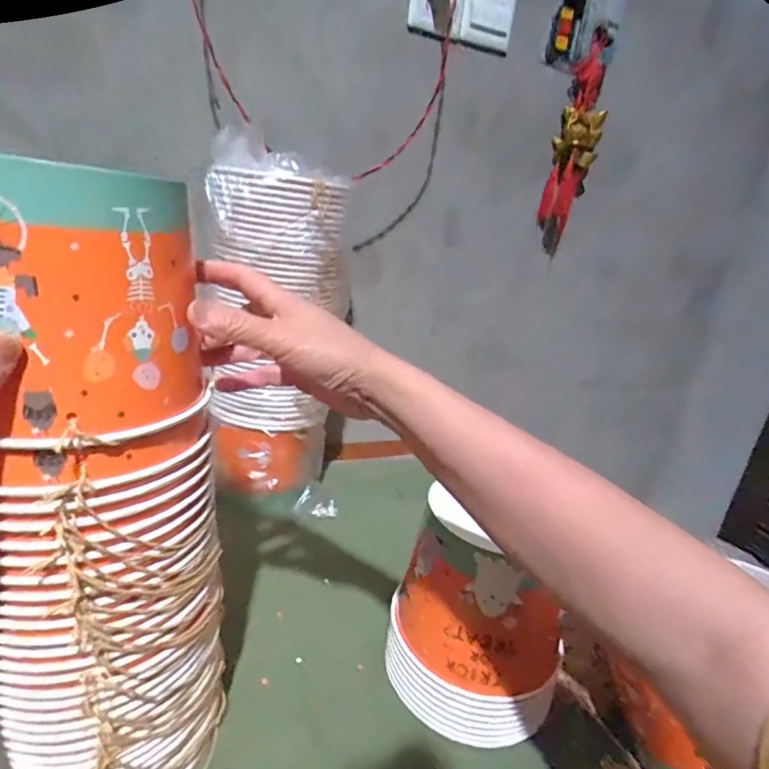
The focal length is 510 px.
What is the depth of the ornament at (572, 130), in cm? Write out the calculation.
Edges: (609, 28), (545, 251)
Real size ≈ 41.5 cm
Size in pixels = √((609 − 545)² + (251 − 28)²) = 232 px
Distance = focal length × real size ÷ size in pixels = 510 × 41.5 ÷ 232 = 91.2 cm
